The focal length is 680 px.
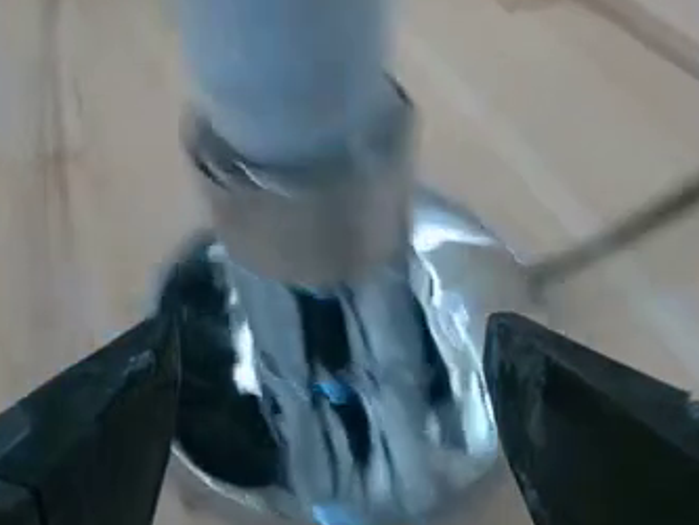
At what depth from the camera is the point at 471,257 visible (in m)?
0.185

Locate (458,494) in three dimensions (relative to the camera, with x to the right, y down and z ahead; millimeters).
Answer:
(23, 50, 150)

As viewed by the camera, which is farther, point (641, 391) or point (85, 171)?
point (85, 171)

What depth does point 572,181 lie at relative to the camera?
0.687 ft

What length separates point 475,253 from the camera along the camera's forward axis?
188mm

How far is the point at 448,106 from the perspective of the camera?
0.786ft

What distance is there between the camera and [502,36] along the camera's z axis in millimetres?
263

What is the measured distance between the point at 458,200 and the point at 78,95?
16.4cm

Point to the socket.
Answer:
(322, 364)

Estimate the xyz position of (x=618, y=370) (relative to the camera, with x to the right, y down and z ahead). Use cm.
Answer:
(3.2, 1.3, 8.6)

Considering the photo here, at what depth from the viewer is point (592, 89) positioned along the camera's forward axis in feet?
0.777

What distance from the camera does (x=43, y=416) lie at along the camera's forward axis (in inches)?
2.67

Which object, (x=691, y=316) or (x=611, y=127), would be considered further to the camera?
(x=611, y=127)

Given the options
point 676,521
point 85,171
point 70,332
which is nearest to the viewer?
point 676,521

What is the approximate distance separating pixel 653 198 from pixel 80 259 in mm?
174

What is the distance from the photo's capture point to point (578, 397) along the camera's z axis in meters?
0.085

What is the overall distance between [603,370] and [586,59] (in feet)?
0.626

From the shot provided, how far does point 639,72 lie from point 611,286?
0.317ft
